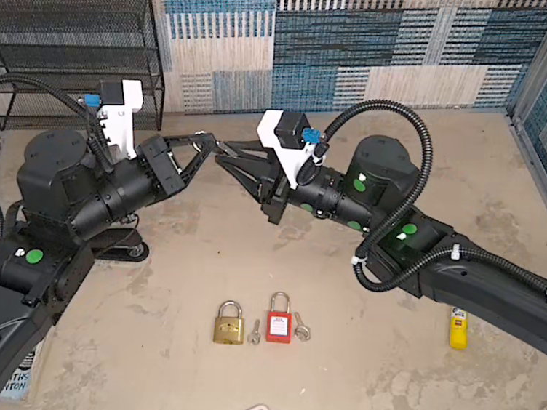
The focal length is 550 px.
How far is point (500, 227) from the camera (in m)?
1.05
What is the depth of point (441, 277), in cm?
55.6
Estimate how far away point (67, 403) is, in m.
0.84
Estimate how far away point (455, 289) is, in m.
0.55
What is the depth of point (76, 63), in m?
1.17
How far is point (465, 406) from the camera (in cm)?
84.3
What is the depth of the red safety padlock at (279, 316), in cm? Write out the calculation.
Physical size ≈ 9.3 cm
Edge pixels: (279, 289), (279, 344)
Size in the image = 344 - 289 = 55 px
Depth = focal length * physical size / size in the image = 550 * 9.3 / 55 = 93.0 cm
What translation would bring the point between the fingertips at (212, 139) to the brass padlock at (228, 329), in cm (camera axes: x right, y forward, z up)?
1.6, 24.2, -29.7
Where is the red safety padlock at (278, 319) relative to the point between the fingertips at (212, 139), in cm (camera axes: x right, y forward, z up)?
10.0, 24.7, -28.2
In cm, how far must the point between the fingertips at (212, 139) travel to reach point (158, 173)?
10.6
